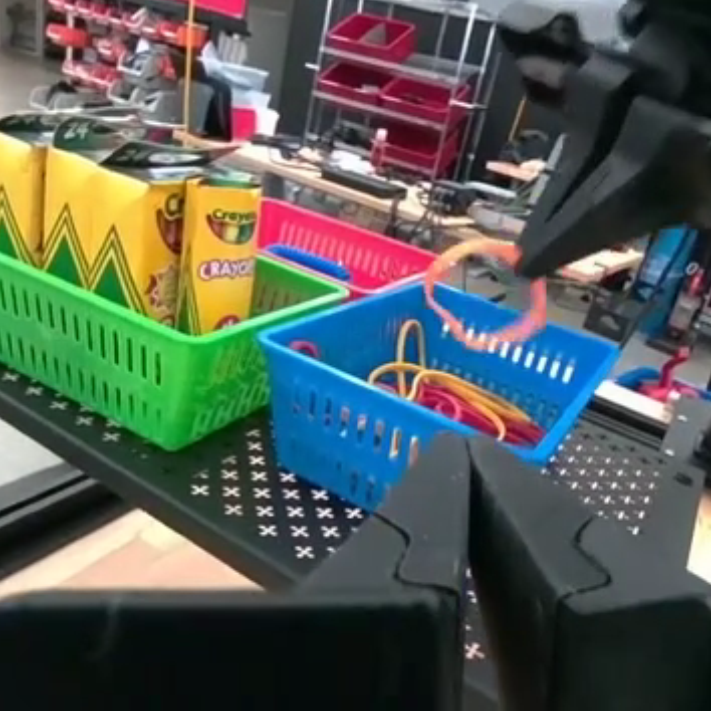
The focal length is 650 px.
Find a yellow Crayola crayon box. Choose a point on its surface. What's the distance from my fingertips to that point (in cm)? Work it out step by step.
Where the fingertips would meet: pixel (467, 469), depth ≈ 11.0 cm
Yellow Crayola crayon box: pixel (221, 240), depth ≈ 26.6 cm
Forward = object depth - fingertip depth = 26.6 - 11.0 = 15.6 cm
Right of the fingertips ≈ -8.6 cm
Down from the fingertips ≈ -6.6 cm
Straight-line distance = sqrt(forward^2 + right^2 + down^2) = sqrt(15.6^2 + (-8.6)^2 + (-6.6)^2) = 19.0 cm
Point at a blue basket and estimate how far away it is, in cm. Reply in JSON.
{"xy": [350, 430], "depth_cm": 23.3}
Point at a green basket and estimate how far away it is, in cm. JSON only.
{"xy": [171, 382], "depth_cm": 23.5}
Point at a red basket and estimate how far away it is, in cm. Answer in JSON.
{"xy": [376, 37], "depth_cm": 469.9}
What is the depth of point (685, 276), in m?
3.654
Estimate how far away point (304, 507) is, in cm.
24.5
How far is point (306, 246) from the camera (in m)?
0.452
